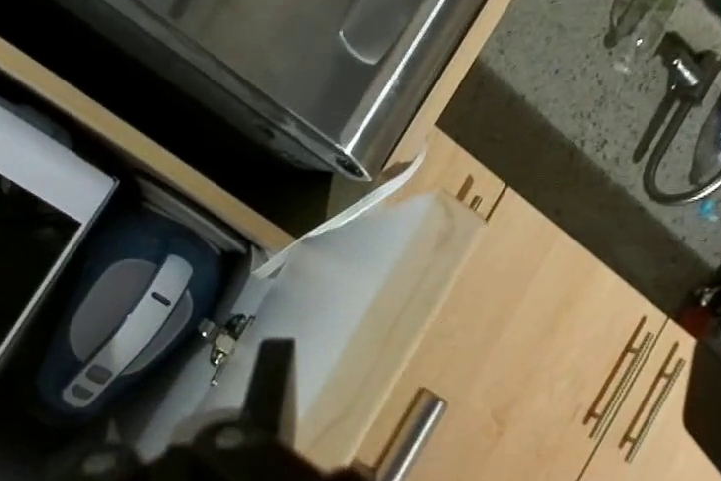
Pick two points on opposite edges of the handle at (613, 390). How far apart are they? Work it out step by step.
Physical size ≈ 20.9 cm
Edge pixels: (590, 432), (647, 332)
Size in the image = √((647 - 590)² + (432 - 332)²) = 115 px
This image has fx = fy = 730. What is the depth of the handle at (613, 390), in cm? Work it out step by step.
Distance = focal length · physical size / size in the image = 730 · 20.9 / 115 = 132.7 cm
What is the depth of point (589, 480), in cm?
129.0
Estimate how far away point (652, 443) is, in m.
1.34
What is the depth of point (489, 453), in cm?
119.9
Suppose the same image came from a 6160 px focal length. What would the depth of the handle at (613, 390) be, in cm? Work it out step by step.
Distance = focal length · physical size / size in the image = 6160 · 20.9 / 115 = 1119.5 cm
